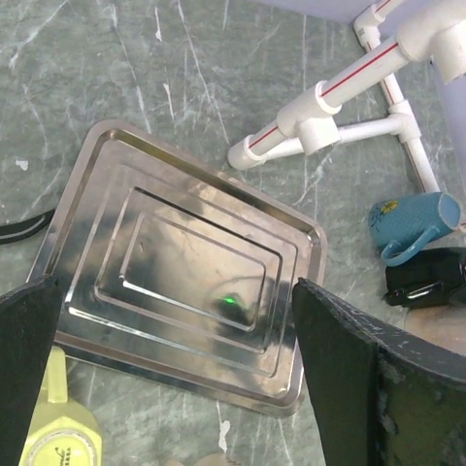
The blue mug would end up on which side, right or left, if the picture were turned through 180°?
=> left
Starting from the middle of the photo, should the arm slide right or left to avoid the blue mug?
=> left
